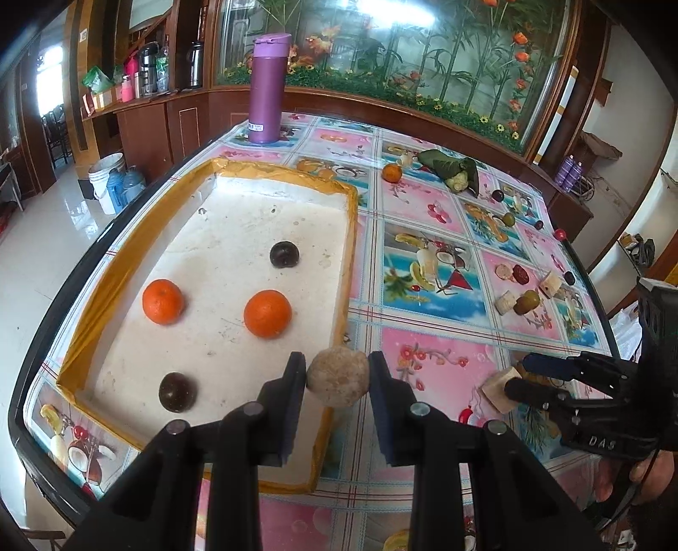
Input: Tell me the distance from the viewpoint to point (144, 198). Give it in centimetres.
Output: 27 centimetres.
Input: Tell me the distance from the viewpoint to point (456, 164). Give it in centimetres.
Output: 40 centimetres.
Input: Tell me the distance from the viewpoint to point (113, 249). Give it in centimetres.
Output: 21 centimetres.
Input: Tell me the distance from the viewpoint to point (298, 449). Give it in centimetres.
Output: 14 centimetres.
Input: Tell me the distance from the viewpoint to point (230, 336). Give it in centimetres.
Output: 19 centimetres.
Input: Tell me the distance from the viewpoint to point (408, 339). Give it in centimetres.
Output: 21 centimetres.
